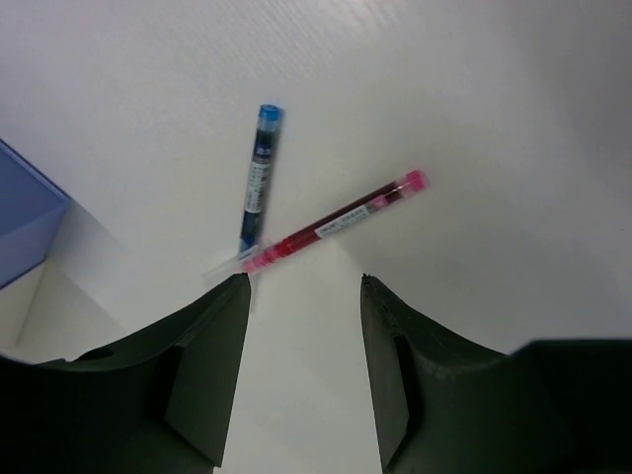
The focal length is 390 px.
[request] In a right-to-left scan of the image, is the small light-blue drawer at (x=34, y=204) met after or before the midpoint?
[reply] after
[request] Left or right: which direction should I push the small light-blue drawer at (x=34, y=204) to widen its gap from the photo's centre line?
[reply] left
